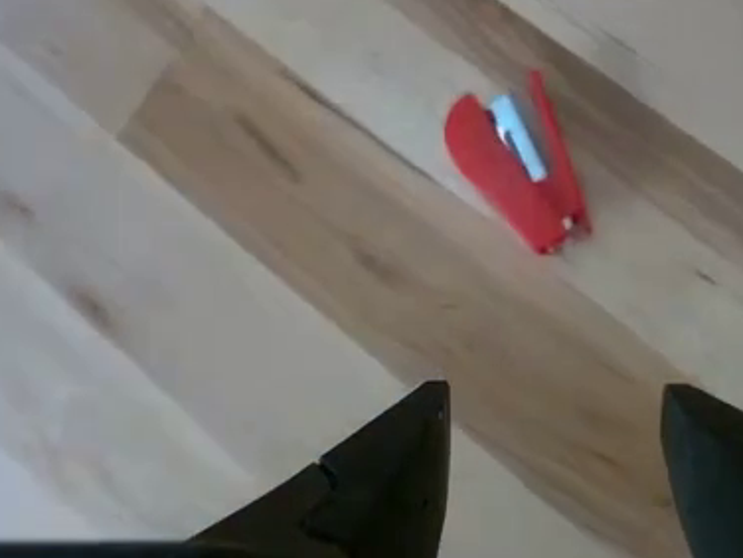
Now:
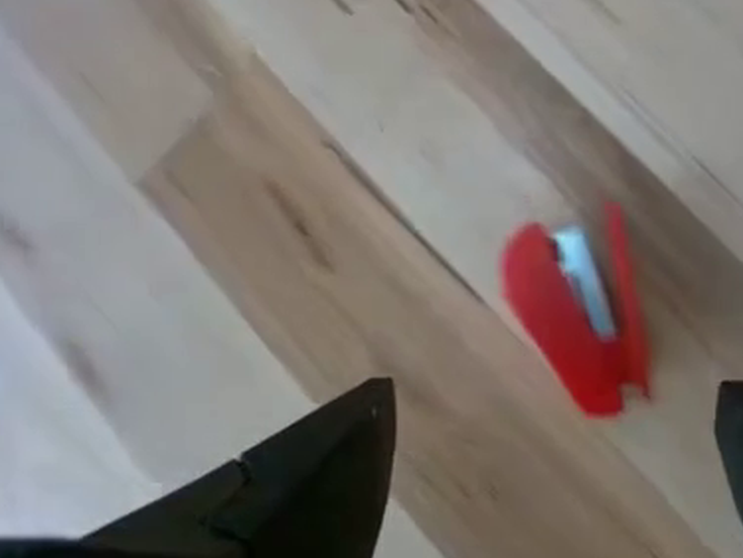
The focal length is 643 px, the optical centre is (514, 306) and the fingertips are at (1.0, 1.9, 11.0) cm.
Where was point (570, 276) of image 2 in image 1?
[504, 135]
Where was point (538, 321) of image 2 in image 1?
[483, 179]
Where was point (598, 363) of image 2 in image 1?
[539, 201]
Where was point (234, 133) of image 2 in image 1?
[198, 77]
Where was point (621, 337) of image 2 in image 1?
[557, 181]
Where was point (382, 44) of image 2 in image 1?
out of view
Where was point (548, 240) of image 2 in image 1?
[481, 108]
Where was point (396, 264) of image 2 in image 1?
[359, 166]
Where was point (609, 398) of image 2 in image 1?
[554, 234]
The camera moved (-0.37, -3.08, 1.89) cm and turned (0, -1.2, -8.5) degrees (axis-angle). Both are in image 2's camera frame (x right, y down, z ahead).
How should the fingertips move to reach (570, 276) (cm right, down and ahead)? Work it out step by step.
Same point in image 1: (504, 135)
Lens distortion: small
Corrected for the turn = (504, 135) rotated by (0, 1.2, 8.5) degrees = (543, 136)
Parallax in y = 136 − 276 = -140 px
Pixels from centre = 136 − 306 = -170 px
Depth = (focal length × move down − pixels from centre × move ahead) / parallax = (643 × (-3.08) − (-170) × 1.89) / (-140) = (-1980.44 − (-321.3)) / (-140) = -1659.14 / (-140) = 11.9 cm
Right of the camera = (x − centre x) × depth / focal length = (570 − 514) × 11.9 / 643 = 1.0 cm
Down from the camera = (y − centre y) × depth / focal length = (276 − 306) × 11.9 / 643 = -0.6 cm
Offset = (right, down, depth) − fingertips = (1.0, -0.6, 11.9) − (1.0, 1.9, 11.0) = (0.0, -2.5, 0.9) cm
If I closed now, would that point be between the fingertips? no
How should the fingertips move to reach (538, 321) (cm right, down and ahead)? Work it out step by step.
Same point in image 1: (483, 179)
Lens distortion: small
Corrected for the turn = (483, 179) rotated by (0, 1.2, 8.5) degrees = (516, 177)
Parallax in y = 177 − 321 = -144 px
Pixels from centre = 177 − 306 = -129 px
Depth = (focal length × move down − pixels from centre × move ahead) / parallax = (643 × (-3.08) − (-129) × 1.89) / (-144) = (-1980.44 − (-243.81)) / (-144) = -1736.63 / (-144) = 12.1 cm
Right of the camera = (x − centre x) × depth / focal length = (538 − 514) × 12.1 / 643 = 0.5 cm
Down from the camera = (y − centre y) × depth / focal length = (321 − 306) × 12.1 / 643 = 0.3 cm
Offset = (right, down, depth) − fingertips = (0.5, 0.3, 12.1) − (1.0, 1.9, 11.0) = (-0.5, -1.6, 1.1) cm
If I closed now, would that point be between the fingertips? no
